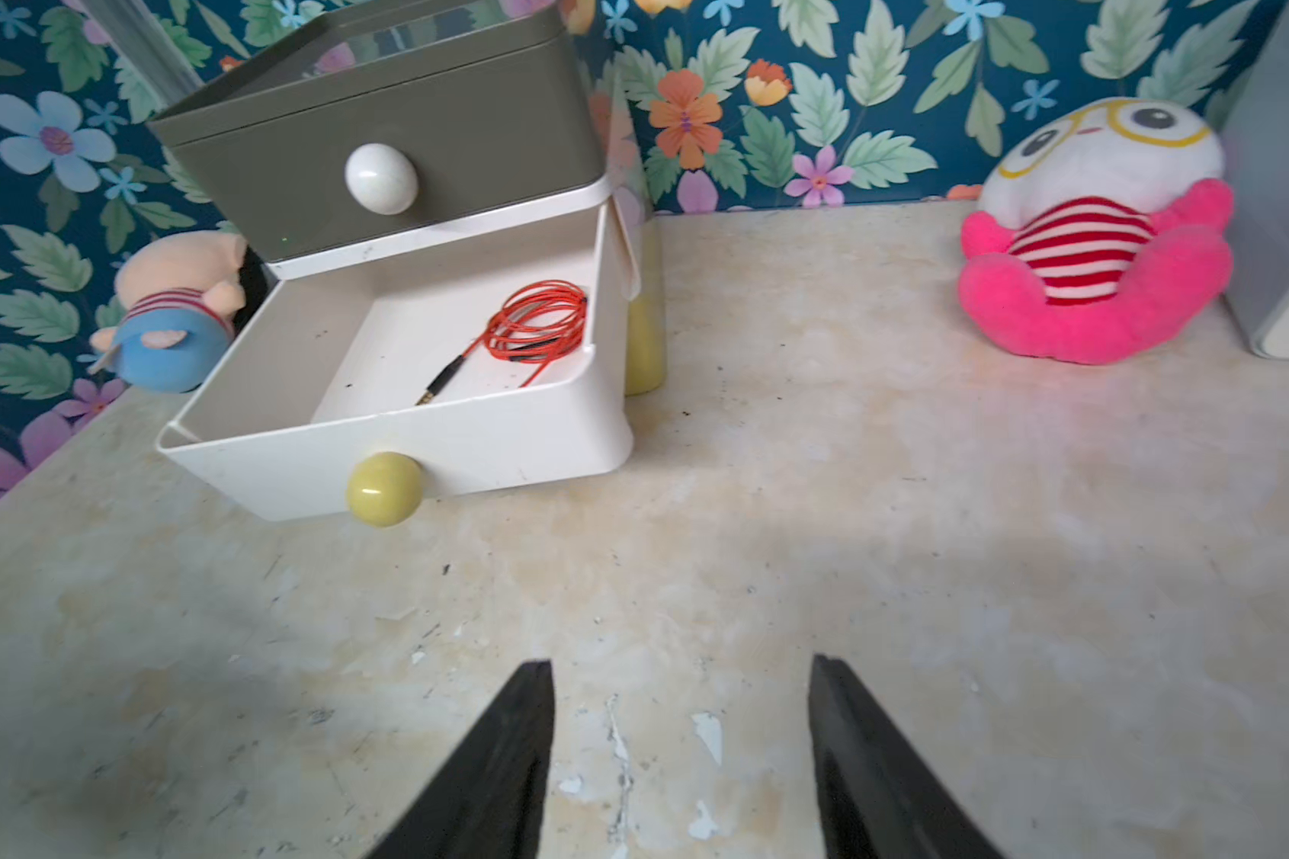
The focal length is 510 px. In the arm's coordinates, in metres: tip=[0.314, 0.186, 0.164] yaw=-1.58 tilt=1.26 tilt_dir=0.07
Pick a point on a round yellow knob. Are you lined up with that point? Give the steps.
Round yellow knob: pixel (386, 482)
Where the gripper would land, going straight down: (756, 825)
Error right in the image ~ -0.124 m
Error up in the image ~ 0.088 m
Image right, in the arm's axes = (cos(yaw), sin(yaw)) = (cos(-1.58), sin(-1.58)) = (-0.009, -1.000)
Image up, in the arm's axes = (-sin(yaw), cos(yaw)) = (1.000, -0.009)
Move = error right * image right + error up * image up = -0.124 * (-0.009, -1.000) + 0.088 * (1.000, -0.009) = (0.089, 0.123) m
Target = tip + move = (0.314, 0.186) + (0.089, 0.123) = (0.403, 0.309) m
Length of the move = sqrt(0.089**2 + 0.123**2) = 0.152 m
Lined up (within 0.02 m)? 0.152 >= 0.02, so no
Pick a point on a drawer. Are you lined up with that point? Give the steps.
Drawer: pixel (304, 402)
Where the gripper would land, going straight down: (756, 825)
Error right in the image ~ -0.224 m
Error up in the image ~ 0.166 m
Image right, in the arm's axes = (cos(yaw), sin(yaw)) = (cos(-1.58), sin(-1.58)) = (-0.009, -1.000)
Image up, in the arm's axes = (-sin(yaw), cos(yaw)) = (1.000, -0.009)
Move = error right * image right + error up * image up = -0.224 * (-0.009, -1.000) + 0.166 * (1.000, -0.009) = (0.168, 0.223) m
Target = tip + move = (0.314, 0.186) + (0.168, 0.223) = (0.482, 0.409) m
Length of the move = sqrt(0.168**2 + 0.223**2) = 0.279 m
Lined up (within 0.02 m)? 0.279 >= 0.02, so no
